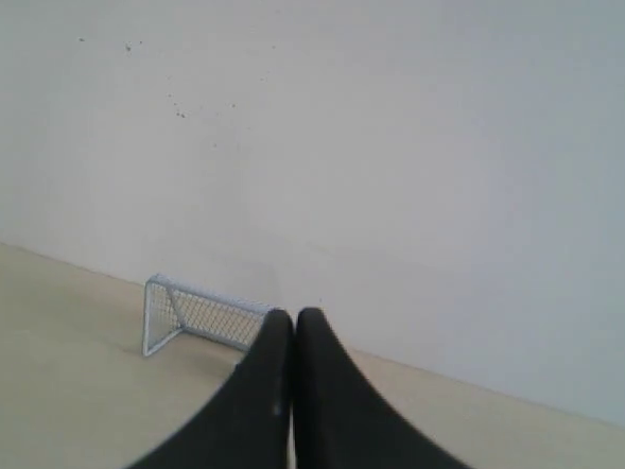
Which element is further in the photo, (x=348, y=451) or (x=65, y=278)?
(x=65, y=278)

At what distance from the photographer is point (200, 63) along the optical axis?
2.676 ft

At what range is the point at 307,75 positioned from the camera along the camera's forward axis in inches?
29.90

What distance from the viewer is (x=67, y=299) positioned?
917 mm

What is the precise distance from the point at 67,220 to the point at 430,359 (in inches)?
28.17

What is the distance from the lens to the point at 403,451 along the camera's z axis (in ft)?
0.22

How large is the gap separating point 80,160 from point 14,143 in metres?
0.16

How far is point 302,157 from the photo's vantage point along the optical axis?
798mm

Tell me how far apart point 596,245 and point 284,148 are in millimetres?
449

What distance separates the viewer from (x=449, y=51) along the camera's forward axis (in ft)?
2.25

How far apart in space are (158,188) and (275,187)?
0.745 ft

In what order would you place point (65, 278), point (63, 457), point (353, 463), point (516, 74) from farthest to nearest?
point (65, 278) → point (516, 74) → point (63, 457) → point (353, 463)

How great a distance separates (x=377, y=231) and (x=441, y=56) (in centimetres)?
26.3

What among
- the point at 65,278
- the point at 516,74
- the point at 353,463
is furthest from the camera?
the point at 65,278

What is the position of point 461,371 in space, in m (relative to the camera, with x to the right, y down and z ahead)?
(0.222, 0.205, 0.807)

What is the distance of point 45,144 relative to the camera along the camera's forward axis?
977mm

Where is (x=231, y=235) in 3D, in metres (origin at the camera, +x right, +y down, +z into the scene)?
(-0.137, 0.001, 0.884)

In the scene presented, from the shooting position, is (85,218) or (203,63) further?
(85,218)

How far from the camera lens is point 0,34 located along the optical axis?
94.3 centimetres

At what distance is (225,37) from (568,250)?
0.58 meters

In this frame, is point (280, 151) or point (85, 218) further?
point (85, 218)

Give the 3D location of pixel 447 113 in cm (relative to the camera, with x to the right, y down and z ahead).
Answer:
(18.2, -16.5, 70.7)

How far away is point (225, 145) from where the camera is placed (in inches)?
33.10
